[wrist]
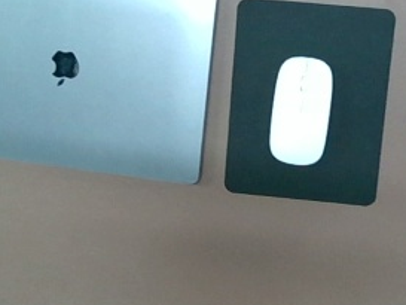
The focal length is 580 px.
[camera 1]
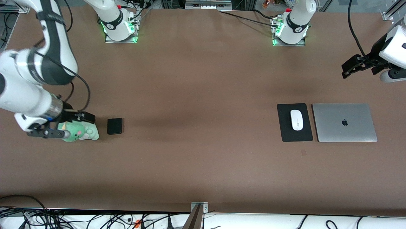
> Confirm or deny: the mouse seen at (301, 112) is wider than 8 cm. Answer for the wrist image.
No
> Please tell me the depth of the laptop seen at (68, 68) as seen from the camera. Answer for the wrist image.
I'd say 61.4 cm.
